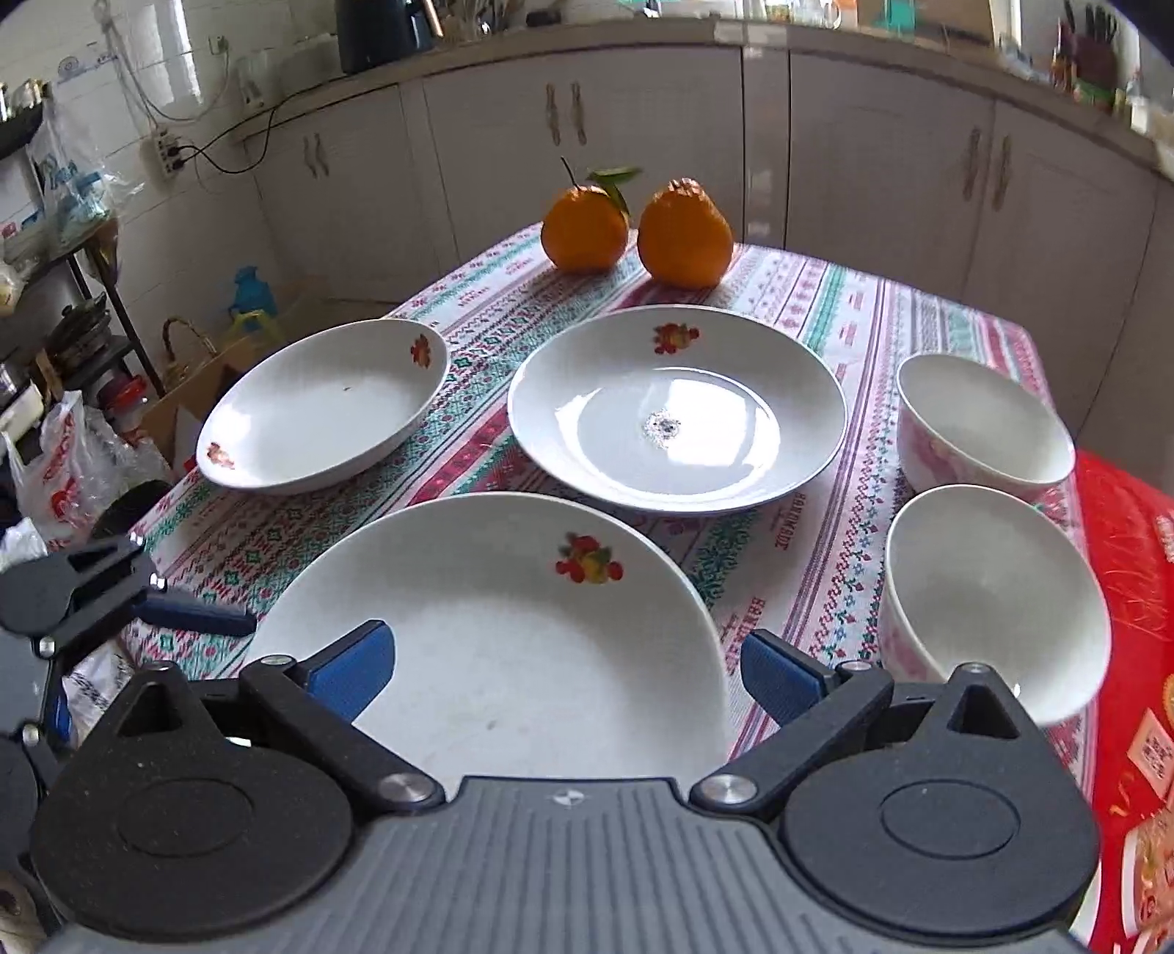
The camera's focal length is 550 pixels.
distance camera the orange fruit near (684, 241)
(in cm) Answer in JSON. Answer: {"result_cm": 39.4}
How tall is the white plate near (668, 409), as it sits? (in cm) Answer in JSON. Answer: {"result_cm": 2.9}
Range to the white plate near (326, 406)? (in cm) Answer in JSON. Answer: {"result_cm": 35.8}
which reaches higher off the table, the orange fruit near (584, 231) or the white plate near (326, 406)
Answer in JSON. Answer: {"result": "orange fruit"}
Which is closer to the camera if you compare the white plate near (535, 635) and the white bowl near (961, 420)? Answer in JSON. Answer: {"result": "white plate"}
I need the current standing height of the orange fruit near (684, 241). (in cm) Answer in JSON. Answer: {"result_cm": 8.5}
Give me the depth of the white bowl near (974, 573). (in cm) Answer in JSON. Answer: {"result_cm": 19.1}
